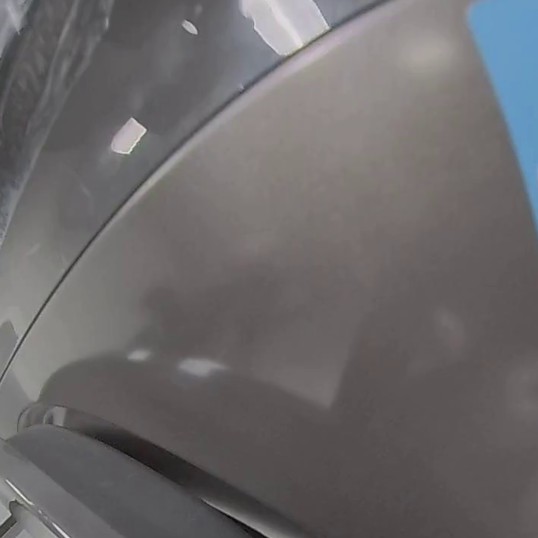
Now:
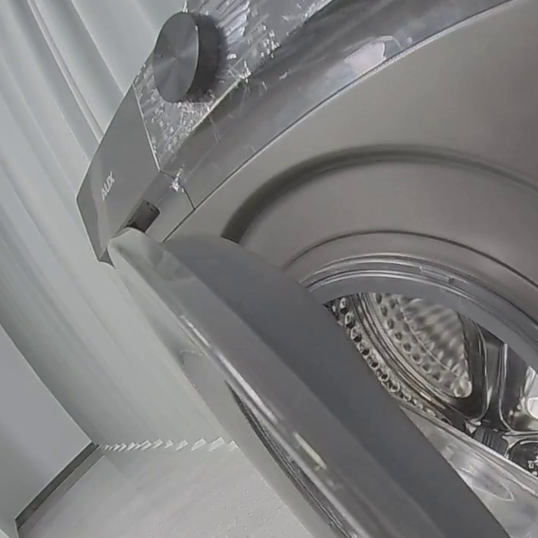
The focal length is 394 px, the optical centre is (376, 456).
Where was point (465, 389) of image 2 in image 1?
hidden
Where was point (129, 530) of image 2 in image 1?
out of view
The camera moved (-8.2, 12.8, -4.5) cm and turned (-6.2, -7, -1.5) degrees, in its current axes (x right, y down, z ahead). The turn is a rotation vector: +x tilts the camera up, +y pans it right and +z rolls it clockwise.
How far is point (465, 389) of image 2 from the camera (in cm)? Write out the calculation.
In image 1: hidden, so can't triangulate
Estimated depth ~ 64.4 cm
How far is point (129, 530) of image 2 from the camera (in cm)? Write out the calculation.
In image 1: out of view, so can't triangulate
Estimated depth ~ 162.0 cm
